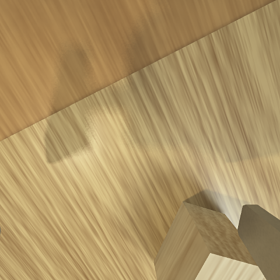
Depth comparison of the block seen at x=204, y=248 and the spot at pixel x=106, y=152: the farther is the spot at pixel x=106, y=152.
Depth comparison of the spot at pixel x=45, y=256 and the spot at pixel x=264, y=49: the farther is the spot at pixel x=45, y=256.
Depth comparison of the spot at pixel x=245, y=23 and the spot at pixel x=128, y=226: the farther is the spot at pixel x=128, y=226.
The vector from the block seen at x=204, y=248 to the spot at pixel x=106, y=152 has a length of 7.2 centimetres.
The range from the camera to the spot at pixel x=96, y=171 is 12.4 centimetres.
